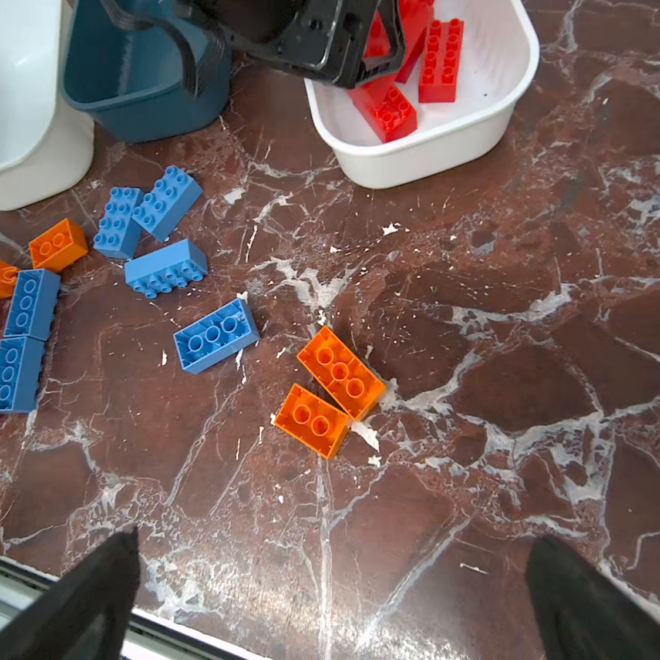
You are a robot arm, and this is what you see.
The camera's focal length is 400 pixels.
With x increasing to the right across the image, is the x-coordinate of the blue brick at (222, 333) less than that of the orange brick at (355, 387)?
Yes.
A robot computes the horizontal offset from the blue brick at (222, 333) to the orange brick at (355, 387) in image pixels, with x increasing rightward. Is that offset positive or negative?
Positive.
